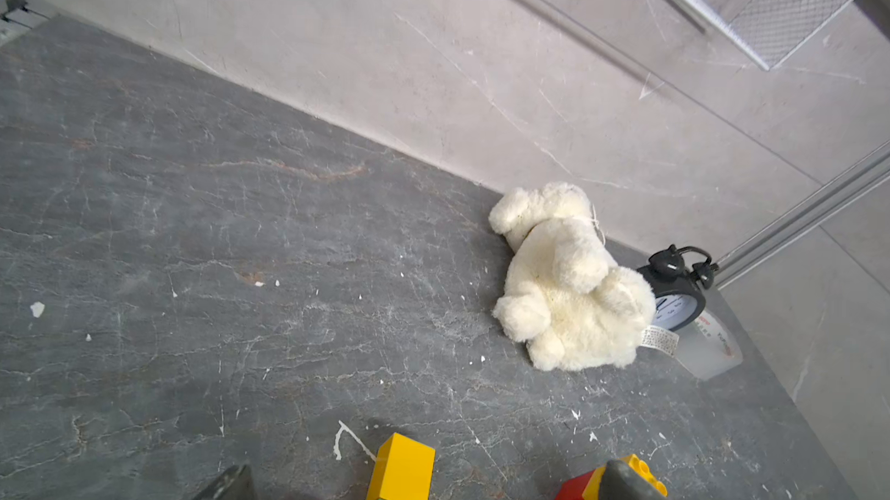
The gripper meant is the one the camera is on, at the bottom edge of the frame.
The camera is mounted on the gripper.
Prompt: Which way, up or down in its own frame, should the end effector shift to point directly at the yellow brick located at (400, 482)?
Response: down

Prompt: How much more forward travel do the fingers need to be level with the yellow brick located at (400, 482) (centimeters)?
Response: 9

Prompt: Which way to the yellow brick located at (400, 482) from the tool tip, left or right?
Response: left

